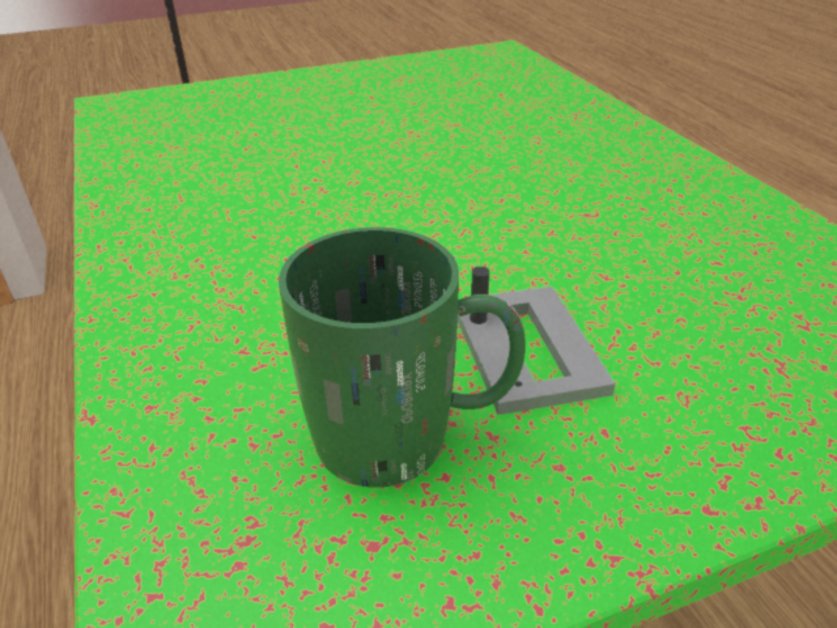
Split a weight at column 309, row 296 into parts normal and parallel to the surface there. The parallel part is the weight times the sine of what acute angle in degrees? 89 degrees
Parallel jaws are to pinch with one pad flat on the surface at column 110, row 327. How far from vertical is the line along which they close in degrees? 0 degrees
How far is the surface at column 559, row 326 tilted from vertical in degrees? 90 degrees
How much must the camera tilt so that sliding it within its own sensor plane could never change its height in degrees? 53 degrees
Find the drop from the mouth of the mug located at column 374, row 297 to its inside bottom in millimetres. 127 mm
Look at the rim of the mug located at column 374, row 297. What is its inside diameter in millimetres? 91 mm
